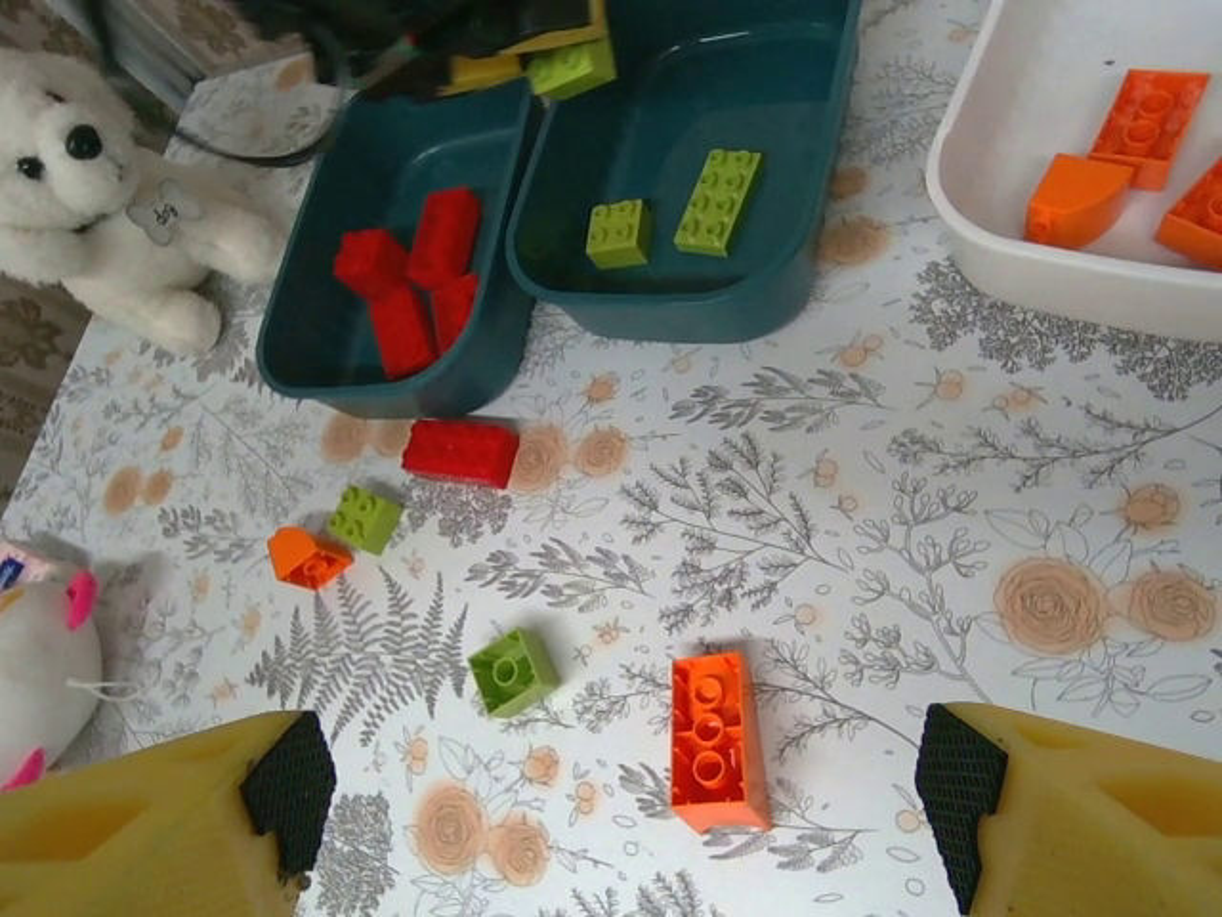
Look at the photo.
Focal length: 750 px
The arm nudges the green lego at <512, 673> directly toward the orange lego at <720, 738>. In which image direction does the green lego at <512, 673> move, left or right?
right
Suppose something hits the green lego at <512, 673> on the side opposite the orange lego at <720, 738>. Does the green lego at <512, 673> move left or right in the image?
right
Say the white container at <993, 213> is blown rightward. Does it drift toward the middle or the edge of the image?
the edge
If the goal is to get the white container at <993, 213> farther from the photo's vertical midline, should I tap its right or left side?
left
